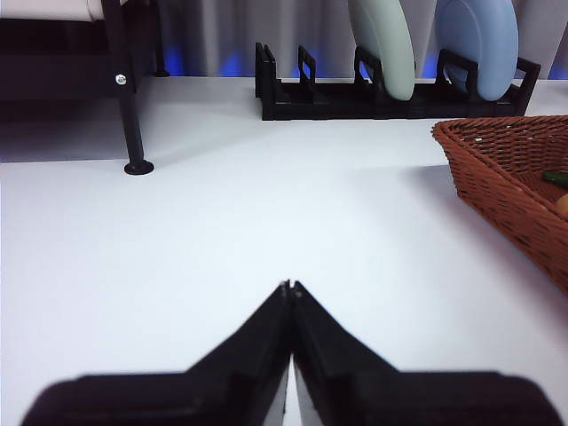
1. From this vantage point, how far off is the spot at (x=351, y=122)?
573 mm
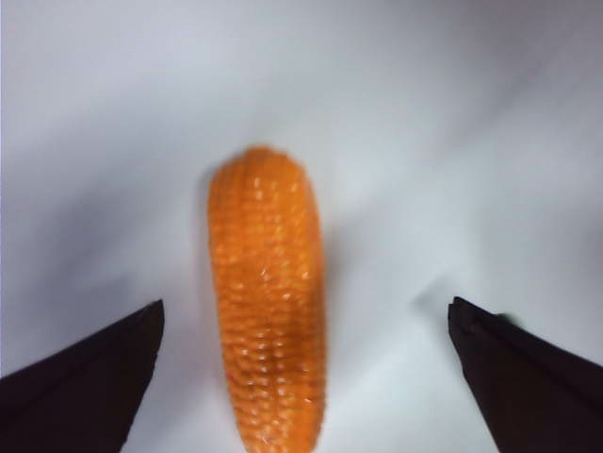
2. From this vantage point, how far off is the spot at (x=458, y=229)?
233 mm
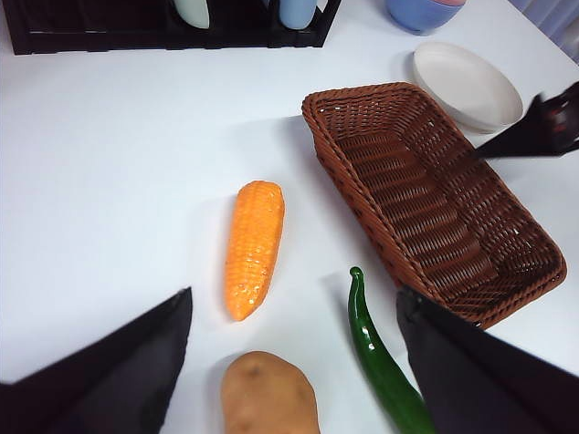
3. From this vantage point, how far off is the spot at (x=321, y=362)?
364 mm
